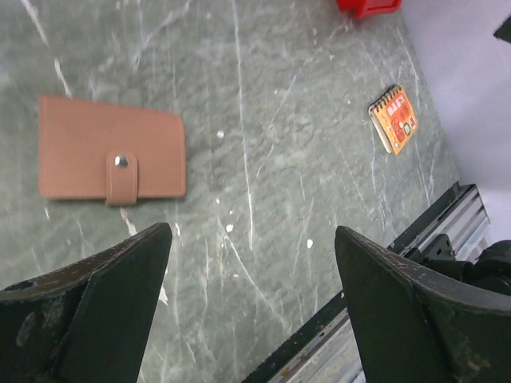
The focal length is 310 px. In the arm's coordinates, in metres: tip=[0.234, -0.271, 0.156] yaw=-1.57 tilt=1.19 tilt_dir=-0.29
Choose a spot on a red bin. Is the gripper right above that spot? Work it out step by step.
Red bin: pixel (364, 11)
Going straight down, the gripper lands at: (159, 247)
Offset right in the picture ≈ 0.252 m
Offset up in the picture ≈ 0.337 m
Picture right, in the arm's axes = (cos(yaw), sin(yaw)) = (cos(-1.57), sin(-1.57)) = (0.001, -1.000)
Picture up, in the arm's axes = (-sin(yaw), cos(yaw)) = (1.000, 0.001)
Move = offset right · picture right + offset up · picture up = 0.252 · (0.001, -1.000) + 0.337 · (1.000, 0.001) = (0.337, -0.252) m
New position = tip + move = (0.234, -0.271) + (0.337, -0.252) = (0.571, -0.523) m
Distance to move = √(0.337² + (-0.252)²) = 0.421 m
Lined up (within 0.02 m)? 0.421 ≥ 0.02, so no
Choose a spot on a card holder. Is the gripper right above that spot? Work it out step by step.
Card holder: pixel (117, 155)
Going straight down, the gripper lands at: (159, 247)
Offset right in the picture ≈ -0.046 m
Offset up in the picture ≈ 0.066 m
Picture right, in the arm's axes = (cos(yaw), sin(yaw)) = (cos(-1.57), sin(-1.57)) = (0.001, -1.000)
Picture up, in the arm's axes = (-sin(yaw), cos(yaw)) = (1.000, 0.001)
Move = offset right · picture right + offset up · picture up = -0.046 · (0.001, -1.000) + 0.066 · (1.000, 0.001) = (0.066, 0.046) m
New position = tip + move = (0.234, -0.271) + (0.066, 0.046) = (0.300, -0.225) m
Distance to move = √(0.066² + 0.046²) = 0.080 m
Lined up (within 0.02 m)? 0.080 ≥ 0.02, so no
